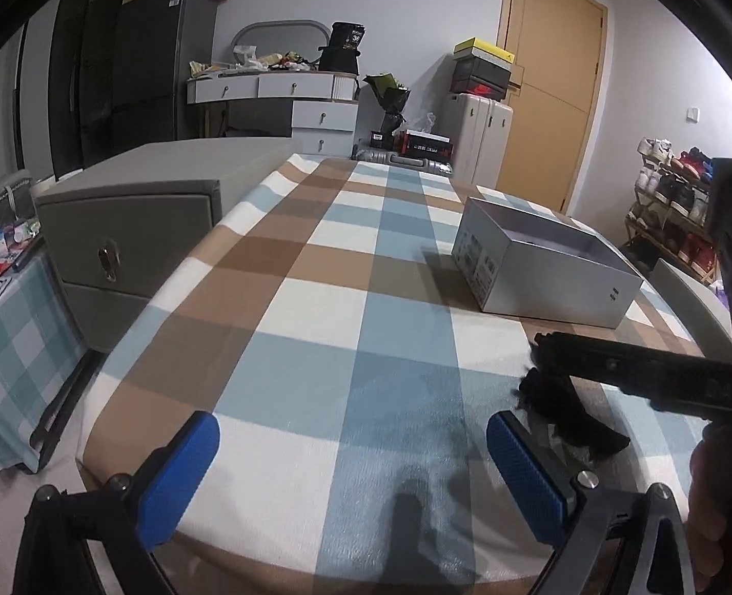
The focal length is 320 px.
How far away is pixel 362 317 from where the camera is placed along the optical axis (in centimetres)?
21.0

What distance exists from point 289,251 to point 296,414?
0.543 feet

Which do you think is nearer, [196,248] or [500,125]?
[196,248]

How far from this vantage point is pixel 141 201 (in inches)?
11.86

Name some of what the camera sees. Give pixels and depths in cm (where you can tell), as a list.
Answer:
- shoe rack (675,191)
- grey cabinet (137,222): 31.7 cm
- wooden door (552,79)
- white dresser (301,94): 136.1 cm
- suitcase (485,135): 146.4 cm

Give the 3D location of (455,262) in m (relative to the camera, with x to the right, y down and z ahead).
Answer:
(0.088, -0.035, 0.301)

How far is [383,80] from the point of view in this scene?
1.515m

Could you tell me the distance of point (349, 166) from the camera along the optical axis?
1.907 ft

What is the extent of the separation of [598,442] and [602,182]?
8.305ft

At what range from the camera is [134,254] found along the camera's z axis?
1.132 ft

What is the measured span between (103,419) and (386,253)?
10.19 inches

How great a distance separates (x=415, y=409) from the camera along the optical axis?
0.155 metres

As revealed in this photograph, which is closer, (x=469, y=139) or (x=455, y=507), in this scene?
(x=455, y=507)

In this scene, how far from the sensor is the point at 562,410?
0.507 feet

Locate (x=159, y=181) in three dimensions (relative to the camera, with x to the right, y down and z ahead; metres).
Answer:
(-0.236, -0.141, 0.292)

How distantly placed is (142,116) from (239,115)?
66.6cm

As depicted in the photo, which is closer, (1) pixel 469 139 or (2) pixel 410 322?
(2) pixel 410 322

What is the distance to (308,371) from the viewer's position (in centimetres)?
16.6
